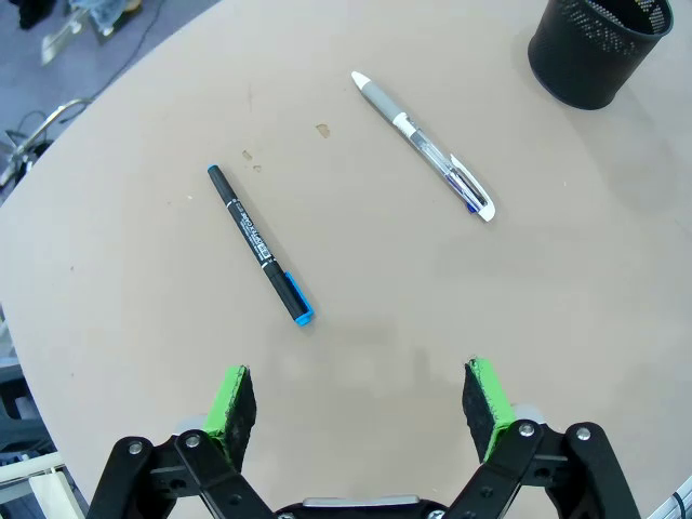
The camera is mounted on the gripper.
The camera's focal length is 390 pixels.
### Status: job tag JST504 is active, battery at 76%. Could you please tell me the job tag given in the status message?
The job tag is JST504.

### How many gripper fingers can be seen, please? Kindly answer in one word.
Two

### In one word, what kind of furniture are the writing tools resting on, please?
Table

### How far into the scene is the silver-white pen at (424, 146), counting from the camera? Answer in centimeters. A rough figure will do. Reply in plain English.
About 25 cm from the camera.

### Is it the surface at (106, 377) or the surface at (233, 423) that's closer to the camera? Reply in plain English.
The surface at (233, 423), by the look of it.

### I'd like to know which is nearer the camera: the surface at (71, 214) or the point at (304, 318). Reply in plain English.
The nearer one is the point at (304, 318).

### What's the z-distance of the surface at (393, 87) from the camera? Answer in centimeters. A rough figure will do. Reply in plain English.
Close to 27 cm.

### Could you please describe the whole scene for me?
A pale, round-edged tabletop holds a black marker with blue ends, a grey and white pen, and a black mesh cup near the top right corner. Two black gripper fingers with bright green parts reach in from the bottom. Beyond the edge of the table, parts of the floor, some cables and other equipment can be seen.

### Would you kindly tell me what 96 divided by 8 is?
96 divided by 8 is 12.

